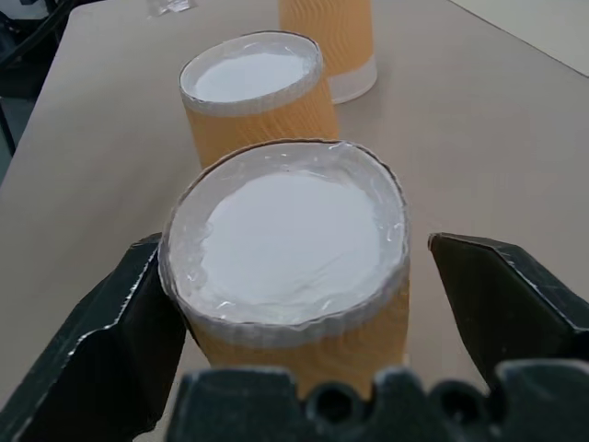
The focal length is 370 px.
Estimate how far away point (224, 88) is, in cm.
12.7
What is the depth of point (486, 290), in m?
0.08
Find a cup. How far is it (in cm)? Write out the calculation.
Pixel: (254, 89)
Edge pixels: (186, 109), (325, 78)
Span in pixels = √((325 − 186)² + (109 − 78)²) = 142 px
Real span ≈ 5.1 cm
Depth = focal length × real span / span in pixels = 370 × 5.1 / 142 = 13.3 cm
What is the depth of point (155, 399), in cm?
6.6
